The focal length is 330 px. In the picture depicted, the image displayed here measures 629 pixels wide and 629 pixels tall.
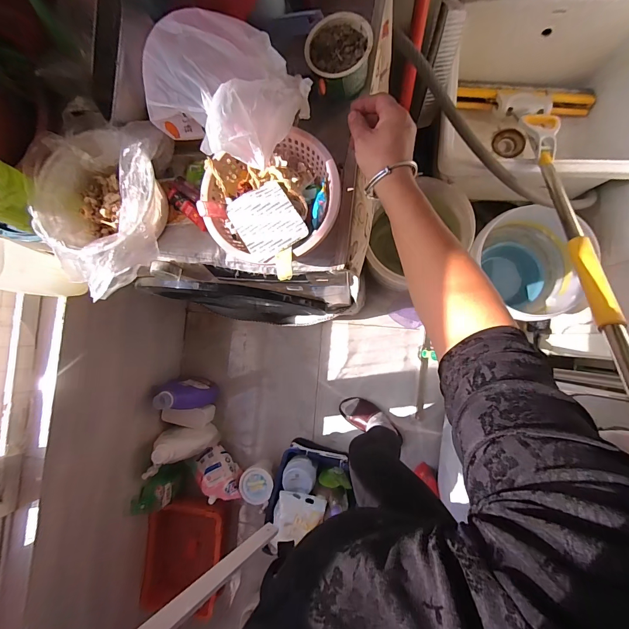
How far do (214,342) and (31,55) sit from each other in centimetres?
115.4

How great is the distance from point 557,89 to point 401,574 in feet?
4.165

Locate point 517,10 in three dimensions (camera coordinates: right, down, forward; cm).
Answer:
(50.0, -74.8, 81.7)

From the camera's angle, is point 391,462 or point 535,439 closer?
point 535,439

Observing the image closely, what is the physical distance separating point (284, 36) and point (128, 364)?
1016 millimetres

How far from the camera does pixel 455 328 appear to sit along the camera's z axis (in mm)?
328

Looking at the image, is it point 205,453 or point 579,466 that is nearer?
point 579,466

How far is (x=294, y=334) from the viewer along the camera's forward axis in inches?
52.39

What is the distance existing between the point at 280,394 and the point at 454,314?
1.097 metres

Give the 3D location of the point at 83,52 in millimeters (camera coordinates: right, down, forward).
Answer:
(-305, -345, 438)

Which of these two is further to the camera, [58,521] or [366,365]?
[366,365]

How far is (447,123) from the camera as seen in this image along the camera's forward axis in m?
0.803

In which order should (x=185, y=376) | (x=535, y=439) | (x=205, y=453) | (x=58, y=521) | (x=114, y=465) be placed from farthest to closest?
(x=185, y=376) > (x=205, y=453) > (x=114, y=465) > (x=58, y=521) > (x=535, y=439)

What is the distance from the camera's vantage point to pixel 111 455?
102.2cm

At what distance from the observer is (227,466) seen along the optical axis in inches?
48.74

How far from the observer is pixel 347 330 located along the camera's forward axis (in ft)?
4.204

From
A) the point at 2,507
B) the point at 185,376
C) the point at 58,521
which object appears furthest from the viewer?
the point at 185,376

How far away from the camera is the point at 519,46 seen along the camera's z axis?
876 millimetres

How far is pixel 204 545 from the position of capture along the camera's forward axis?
1328 mm

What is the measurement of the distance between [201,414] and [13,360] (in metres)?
0.591

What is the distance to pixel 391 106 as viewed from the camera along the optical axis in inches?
14.50

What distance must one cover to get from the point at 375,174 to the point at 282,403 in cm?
110.4

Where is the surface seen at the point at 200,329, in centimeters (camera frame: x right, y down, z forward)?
(-48.7, 6.6, 142.3)
